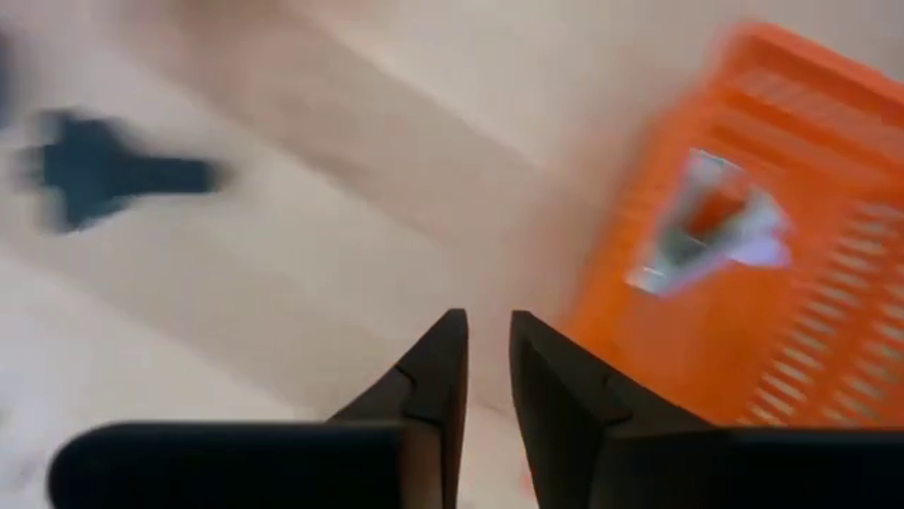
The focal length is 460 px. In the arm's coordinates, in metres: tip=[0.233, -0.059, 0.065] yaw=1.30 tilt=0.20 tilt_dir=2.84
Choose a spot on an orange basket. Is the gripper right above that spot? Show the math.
Orange basket: at (767, 347)
Going straight down, the gripper lands at: (475, 268)
Gap right in the image ≈ 0.125 m
Gap up in the image ≈ -0.034 m
Image right, in the arm's axes = (cos(yaw), sin(yaw)) = (cos(1.30), sin(1.30)) = (0.267, 0.964)
Image up, in the arm's axes = (-sin(yaw), cos(yaw)) = (-0.964, 0.267)
Move = gap right × image right + gap up × image up = 0.125 × (0.267, 0.964) + (-0.034) × (-0.964, 0.267) = (0.066, 0.111) m
Target = tip + move = (0.233, -0.059) + (0.066, 0.111) = (0.299, 0.052) m
Length of the move = √(0.066² + 0.111²) = 0.129 m
Lined up (within 0.02 m)? 0.129 ≥ 0.02, so no
